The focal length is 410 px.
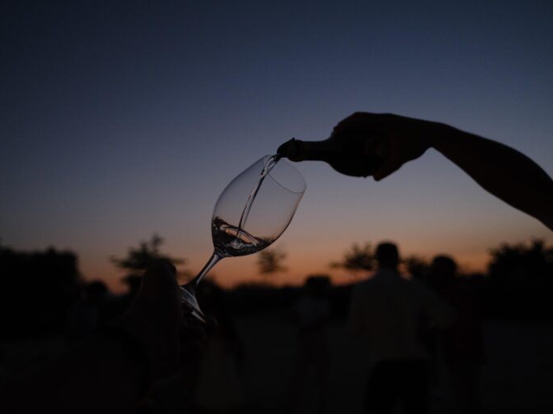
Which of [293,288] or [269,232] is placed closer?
[269,232]

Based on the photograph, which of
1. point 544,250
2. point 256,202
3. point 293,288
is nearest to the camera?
point 256,202

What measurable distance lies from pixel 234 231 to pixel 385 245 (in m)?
3.98

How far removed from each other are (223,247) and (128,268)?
4155 cm

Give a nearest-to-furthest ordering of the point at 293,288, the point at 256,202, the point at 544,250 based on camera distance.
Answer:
the point at 256,202 < the point at 293,288 < the point at 544,250

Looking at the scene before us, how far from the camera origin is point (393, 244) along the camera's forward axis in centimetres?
506

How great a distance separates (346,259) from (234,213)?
52.8 meters

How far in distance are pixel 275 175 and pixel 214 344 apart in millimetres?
5460

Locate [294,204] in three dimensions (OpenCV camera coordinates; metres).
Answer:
(0.06, -0.01, 1.39)

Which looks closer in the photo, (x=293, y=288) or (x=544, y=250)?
(x=293, y=288)

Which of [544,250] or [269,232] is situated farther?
[544,250]

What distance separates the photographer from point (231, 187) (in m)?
1.33

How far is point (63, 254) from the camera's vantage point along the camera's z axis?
41.1 meters

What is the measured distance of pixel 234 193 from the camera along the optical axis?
1.33 m

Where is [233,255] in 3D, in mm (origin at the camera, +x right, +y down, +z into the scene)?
(-149, 170, 1429)

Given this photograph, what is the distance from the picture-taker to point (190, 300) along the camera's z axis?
3.93ft

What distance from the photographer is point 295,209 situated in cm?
141

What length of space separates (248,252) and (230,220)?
151mm

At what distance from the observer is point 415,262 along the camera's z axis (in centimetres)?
5262

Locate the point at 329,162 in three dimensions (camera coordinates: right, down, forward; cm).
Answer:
(20, -17, 156)

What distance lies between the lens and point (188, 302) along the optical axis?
1171 millimetres

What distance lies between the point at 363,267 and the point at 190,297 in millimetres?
51652

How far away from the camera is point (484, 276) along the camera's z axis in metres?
26.6
